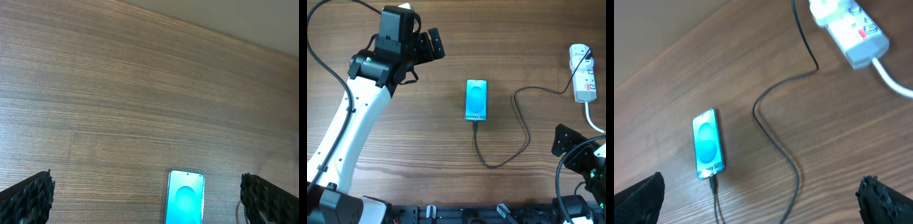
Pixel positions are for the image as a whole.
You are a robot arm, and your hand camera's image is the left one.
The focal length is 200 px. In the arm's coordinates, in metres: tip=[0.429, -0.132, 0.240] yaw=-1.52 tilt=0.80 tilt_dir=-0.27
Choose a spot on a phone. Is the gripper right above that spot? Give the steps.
Phone: at (186, 196)
Going straight down, the gripper lands at: (101, 175)
Error right in the picture ≈ 0.148 m
Error up in the picture ≈ -0.035 m
Picture right, in the arm's axes = (cos(yaw), sin(yaw)) = (cos(-1.52), sin(-1.52)) = (0.051, -0.999)
Picture up, in the arm's axes = (-sin(yaw), cos(yaw)) = (0.999, 0.051)
Move = error right · picture right + error up · picture up = 0.148 · (0.051, -0.999) + (-0.035) · (0.999, 0.051) = (-0.027, -0.150) m
Target = tip + move = (0.429, -0.132) + (-0.027, -0.150) = (0.402, -0.282) m
Distance to move = √((-0.027)² + (-0.150)²) = 0.152 m
Lined up (within 0.02 m)? 0.152 ≥ 0.02, so no
